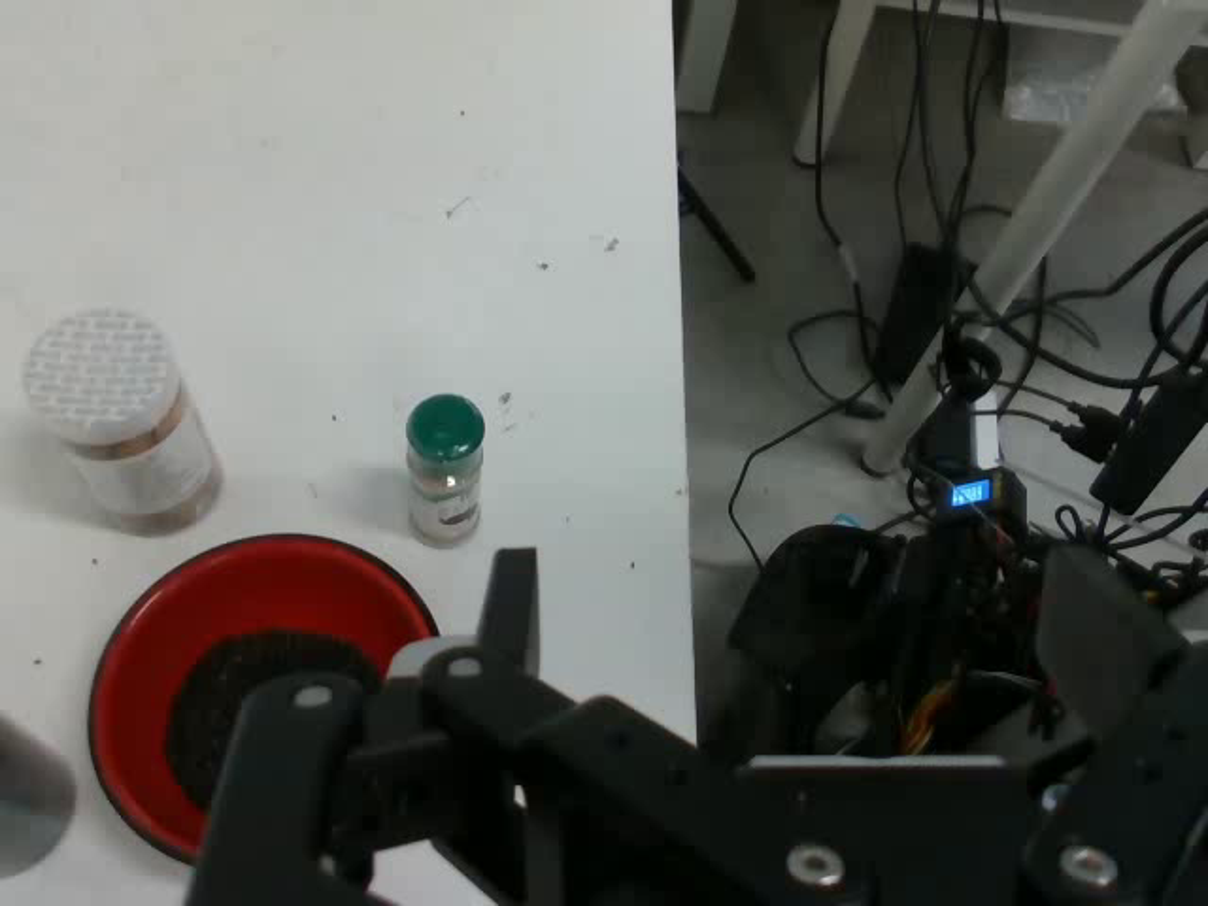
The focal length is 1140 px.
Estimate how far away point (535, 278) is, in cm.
70.8
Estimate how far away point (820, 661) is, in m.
1.007
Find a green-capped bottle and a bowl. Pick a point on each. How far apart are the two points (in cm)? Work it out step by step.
Green-capped bottle: at (448, 470), depth ~ 54.3 cm
Bowl: at (142, 635), depth ~ 52.3 cm
Offset across the image ~ 15.4 cm
Depth offset = 54.3 - 52.3 = 2.0 cm
Total distance = sqrt(offset across the image**2 + depth offset**2) = sqrt(15.4**2 + 2.0**2) = 15.5 cm
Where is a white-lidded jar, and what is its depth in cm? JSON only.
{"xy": [119, 419], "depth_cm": 50.3}
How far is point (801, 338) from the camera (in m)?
1.356
